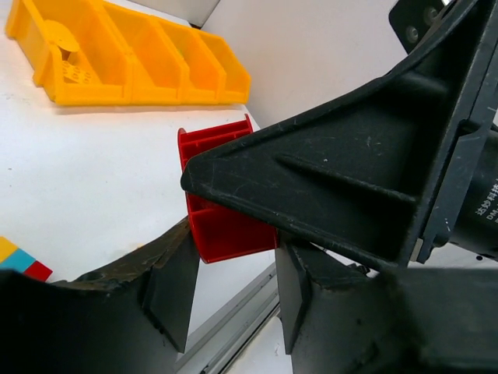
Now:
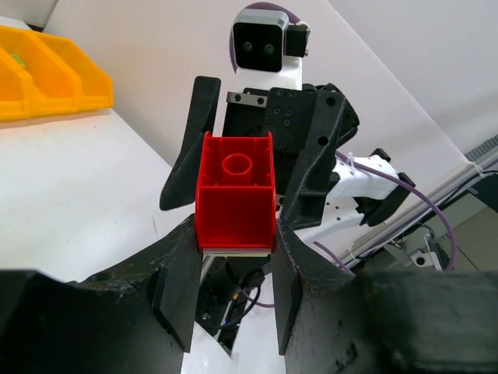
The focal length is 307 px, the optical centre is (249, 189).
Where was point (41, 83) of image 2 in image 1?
[192, 75]
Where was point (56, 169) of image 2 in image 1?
hidden
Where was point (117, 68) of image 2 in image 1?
[256, 67]
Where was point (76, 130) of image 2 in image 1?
[212, 120]
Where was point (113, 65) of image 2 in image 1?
[253, 64]
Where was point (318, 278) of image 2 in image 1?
on the gripper
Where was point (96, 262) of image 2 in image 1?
hidden
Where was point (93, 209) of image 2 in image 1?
hidden
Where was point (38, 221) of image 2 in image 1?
[171, 198]
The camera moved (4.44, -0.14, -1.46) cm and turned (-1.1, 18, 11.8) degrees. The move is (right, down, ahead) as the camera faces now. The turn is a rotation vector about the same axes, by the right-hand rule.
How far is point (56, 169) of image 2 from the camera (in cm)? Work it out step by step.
In image 1: hidden, so can't triangulate
Depth ~ 53.3 cm
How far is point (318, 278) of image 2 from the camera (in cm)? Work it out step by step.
In image 1: it moves with the camera, so can't triangulate
Depth ~ 7.4 cm
